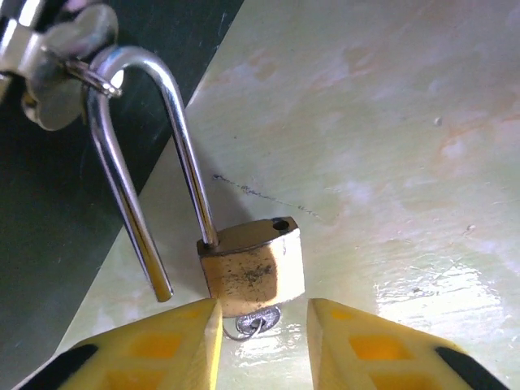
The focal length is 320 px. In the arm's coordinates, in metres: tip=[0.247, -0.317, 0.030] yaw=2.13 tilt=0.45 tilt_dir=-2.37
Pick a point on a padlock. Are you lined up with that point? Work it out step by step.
Padlock: pixel (252, 264)
Spot straight below the gripper: (263, 294)
Error right in the image ≈ -0.003 m
Error up in the image ≈ 0.011 m
Image right, in the arm's axes = (cos(yaw), sin(yaw)) = (cos(2.13), sin(2.13)) = (-0.531, 0.848)
Image up, in the arm's axes = (-sin(yaw), cos(yaw)) = (-0.848, -0.531)
Move = error right * image right + error up * image up = -0.003 * (-0.531, 0.848) + 0.011 * (-0.848, -0.531) = (-0.008, -0.008) m
New position = tip + move = (0.247, -0.317) + (-0.008, -0.008) = (0.239, -0.325) m
Length of the move = sqrt((-0.008)^2 + (-0.008)^2) = 0.011 m
Lined up (within 0.02 m)? 0.011 < 0.02, so yes
